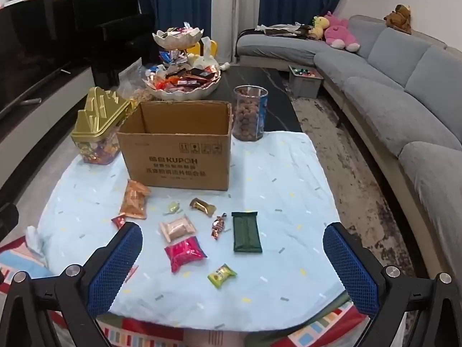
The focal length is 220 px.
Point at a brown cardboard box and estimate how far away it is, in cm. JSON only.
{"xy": [172, 144], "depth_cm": 41.3}
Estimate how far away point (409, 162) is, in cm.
69.8
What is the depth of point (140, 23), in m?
2.024
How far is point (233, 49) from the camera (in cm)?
254.4
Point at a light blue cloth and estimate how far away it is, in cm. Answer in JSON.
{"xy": [282, 285], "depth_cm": 33.0}
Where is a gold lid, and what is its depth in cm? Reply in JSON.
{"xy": [104, 107], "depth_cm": 53.2}
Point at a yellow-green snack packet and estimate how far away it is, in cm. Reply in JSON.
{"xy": [224, 272], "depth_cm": 33.9}
